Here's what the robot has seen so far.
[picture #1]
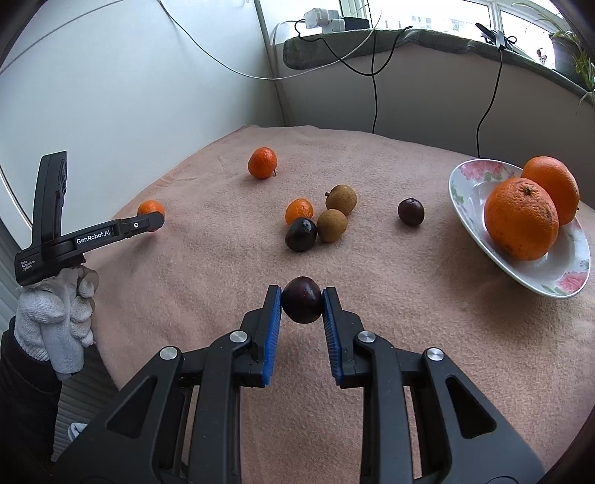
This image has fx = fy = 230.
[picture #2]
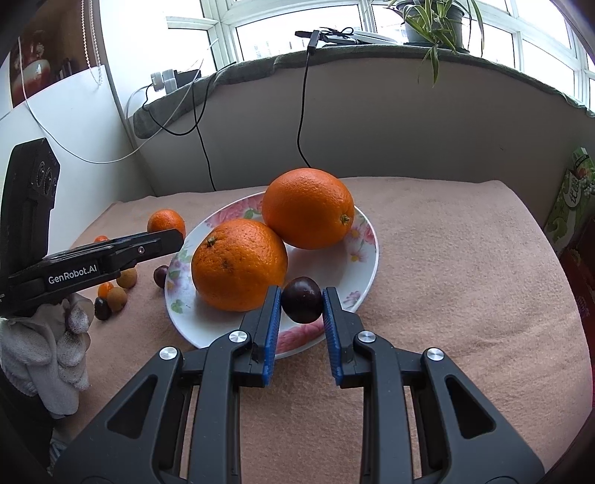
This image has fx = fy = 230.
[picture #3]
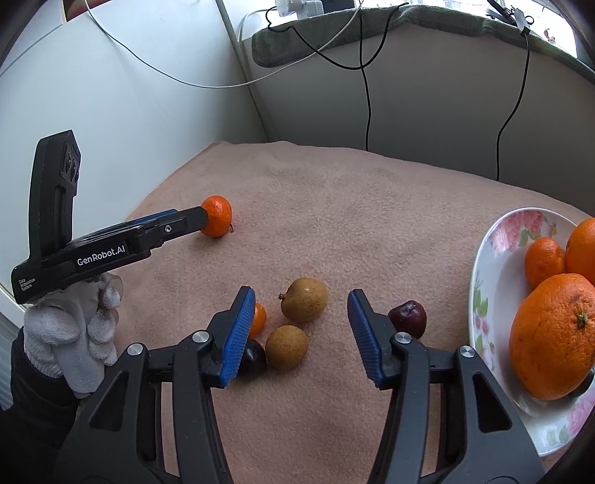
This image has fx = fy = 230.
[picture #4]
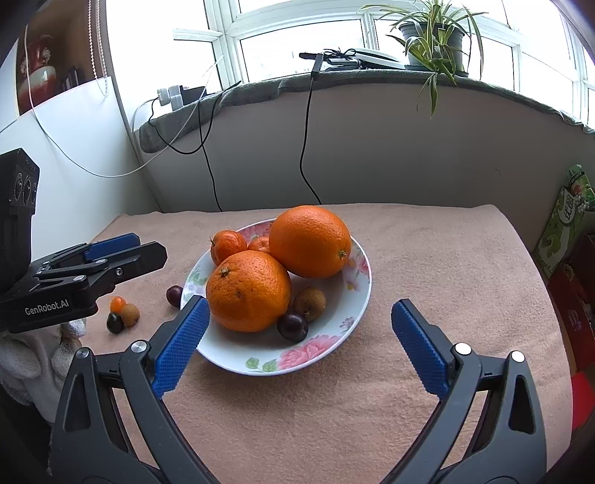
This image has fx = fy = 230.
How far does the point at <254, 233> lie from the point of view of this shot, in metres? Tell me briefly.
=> Estimated at 0.267 metres.
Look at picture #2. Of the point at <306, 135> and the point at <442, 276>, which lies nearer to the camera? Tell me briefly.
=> The point at <442, 276>.
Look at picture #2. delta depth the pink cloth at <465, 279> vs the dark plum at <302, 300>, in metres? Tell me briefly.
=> Looks like 0.044 metres.
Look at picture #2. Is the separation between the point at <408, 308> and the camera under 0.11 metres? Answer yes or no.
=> no
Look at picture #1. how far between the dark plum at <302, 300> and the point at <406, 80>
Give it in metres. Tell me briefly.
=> 0.454 metres or so.
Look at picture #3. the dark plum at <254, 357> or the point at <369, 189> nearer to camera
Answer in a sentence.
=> Pretty sure it's the dark plum at <254, 357>.
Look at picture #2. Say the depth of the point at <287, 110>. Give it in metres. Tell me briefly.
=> Approximately 0.375 metres.
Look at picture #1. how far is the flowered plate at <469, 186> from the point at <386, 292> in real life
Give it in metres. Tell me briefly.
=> Straight line: 0.143 metres.
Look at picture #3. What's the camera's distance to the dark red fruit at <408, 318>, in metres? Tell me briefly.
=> About 0.111 metres from the camera.
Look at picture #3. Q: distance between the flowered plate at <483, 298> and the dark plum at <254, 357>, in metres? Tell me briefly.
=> About 0.136 metres, straight-line.
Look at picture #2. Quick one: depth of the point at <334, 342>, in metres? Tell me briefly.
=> Roughly 0.076 metres from the viewpoint.
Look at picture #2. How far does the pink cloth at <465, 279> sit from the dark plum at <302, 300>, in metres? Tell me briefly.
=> Approximately 0.144 metres.
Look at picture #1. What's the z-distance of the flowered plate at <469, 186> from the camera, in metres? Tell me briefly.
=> Maybe 0.177 metres.
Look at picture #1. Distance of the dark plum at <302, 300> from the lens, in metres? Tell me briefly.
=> About 0.106 metres from the camera.
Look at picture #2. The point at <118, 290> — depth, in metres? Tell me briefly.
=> 0.196 metres, roughly.
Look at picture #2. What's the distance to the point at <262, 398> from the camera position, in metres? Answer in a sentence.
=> It's roughly 0.117 metres from the lens.
